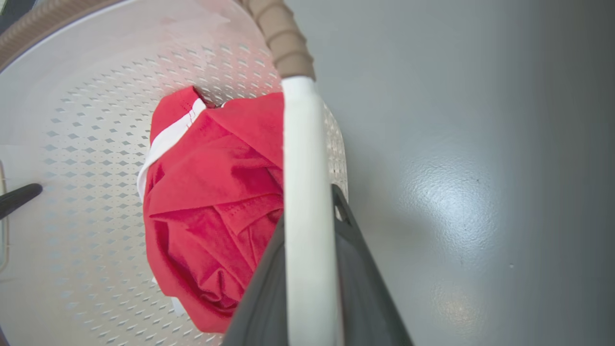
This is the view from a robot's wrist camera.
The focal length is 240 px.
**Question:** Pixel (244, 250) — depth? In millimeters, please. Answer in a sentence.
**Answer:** In camera coordinates, pixel (244, 250) has a depth of 150 millimeters.

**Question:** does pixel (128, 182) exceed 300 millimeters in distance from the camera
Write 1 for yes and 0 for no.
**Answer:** 0

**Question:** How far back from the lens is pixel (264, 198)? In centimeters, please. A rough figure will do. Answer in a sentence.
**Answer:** The distance between the lens and pixel (264, 198) is 16 centimeters.

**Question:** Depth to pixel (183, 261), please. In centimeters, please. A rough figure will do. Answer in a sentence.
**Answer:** The distance from the camera to pixel (183, 261) is 17 centimeters.

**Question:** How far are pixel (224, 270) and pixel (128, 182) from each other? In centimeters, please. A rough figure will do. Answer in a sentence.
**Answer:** Between pixel (224, 270) and pixel (128, 182), the distance is 15 centimeters.

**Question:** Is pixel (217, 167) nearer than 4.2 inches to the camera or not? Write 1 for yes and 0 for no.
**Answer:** 0

